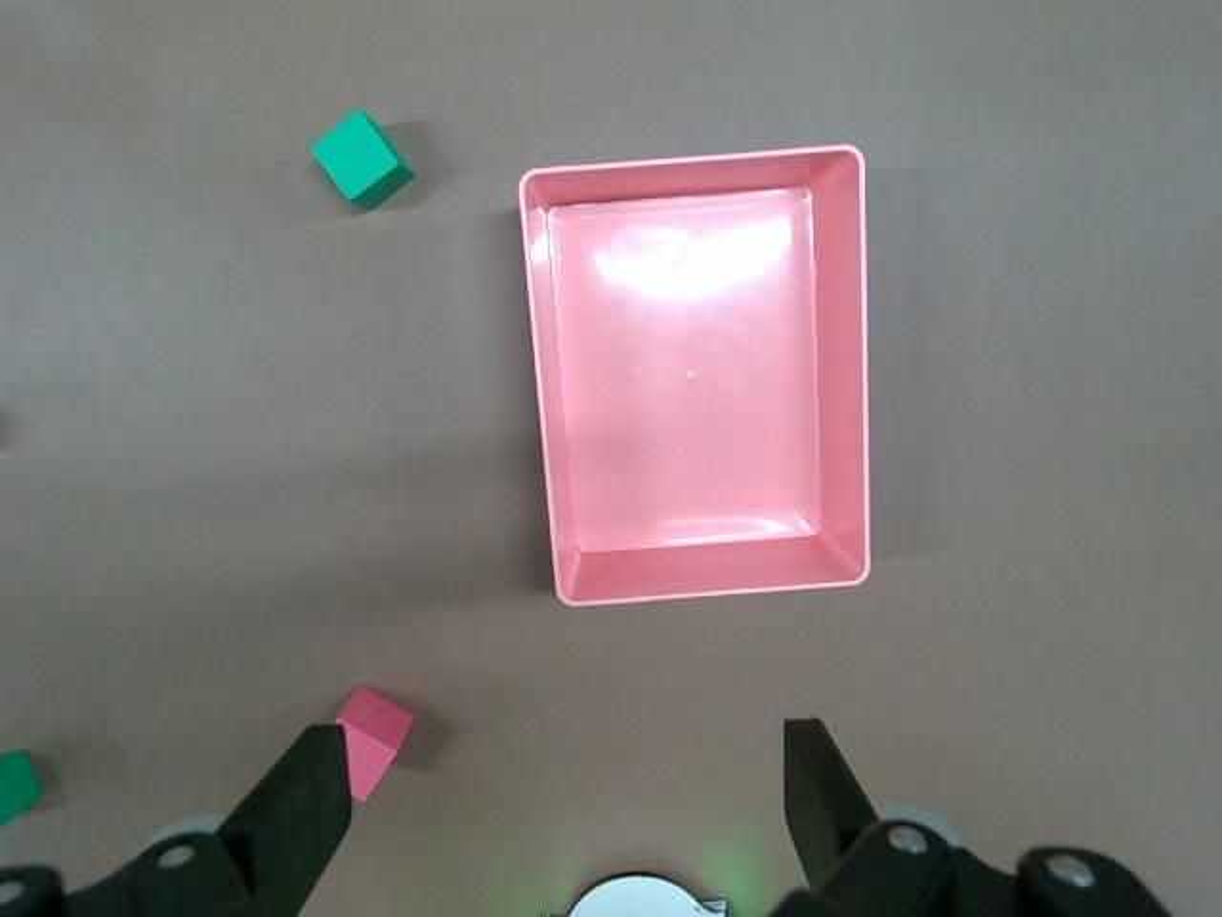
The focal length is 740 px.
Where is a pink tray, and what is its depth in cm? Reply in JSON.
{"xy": [697, 285], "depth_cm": 61.3}
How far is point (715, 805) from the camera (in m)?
0.712
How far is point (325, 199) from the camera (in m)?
0.601
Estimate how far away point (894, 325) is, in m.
0.621
